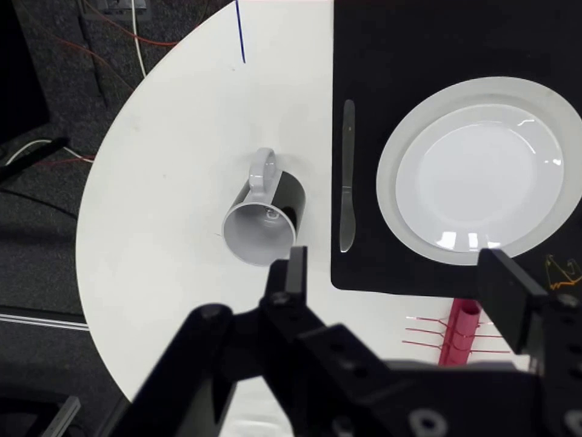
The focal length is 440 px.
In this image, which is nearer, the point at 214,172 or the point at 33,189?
the point at 214,172

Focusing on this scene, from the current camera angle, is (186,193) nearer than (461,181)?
No

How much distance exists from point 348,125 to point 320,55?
0.084m

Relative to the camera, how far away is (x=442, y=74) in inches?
18.70

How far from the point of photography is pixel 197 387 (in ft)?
0.296

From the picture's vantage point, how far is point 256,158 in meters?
0.495

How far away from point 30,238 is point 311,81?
5.123 feet

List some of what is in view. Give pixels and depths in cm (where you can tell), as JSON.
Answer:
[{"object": "black placemat", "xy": [414, 49], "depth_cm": 46.8}, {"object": "desk", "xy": [172, 212], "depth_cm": 62.8}, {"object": "black-and-white mug", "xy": [264, 212]}]

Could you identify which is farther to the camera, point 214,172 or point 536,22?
point 214,172

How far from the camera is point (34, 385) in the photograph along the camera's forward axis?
217.6 centimetres

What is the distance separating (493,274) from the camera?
5.97 inches

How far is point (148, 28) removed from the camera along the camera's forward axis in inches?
49.21

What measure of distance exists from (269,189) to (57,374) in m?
2.065

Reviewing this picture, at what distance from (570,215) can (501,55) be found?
22.6cm

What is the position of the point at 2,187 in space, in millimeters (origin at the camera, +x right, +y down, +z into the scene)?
(-995, -106, 1598)

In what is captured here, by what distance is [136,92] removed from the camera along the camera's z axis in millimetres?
552

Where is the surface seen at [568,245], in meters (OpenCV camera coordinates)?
(0.364, 0.035, 0.558)

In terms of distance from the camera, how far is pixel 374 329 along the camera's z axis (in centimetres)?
67.4
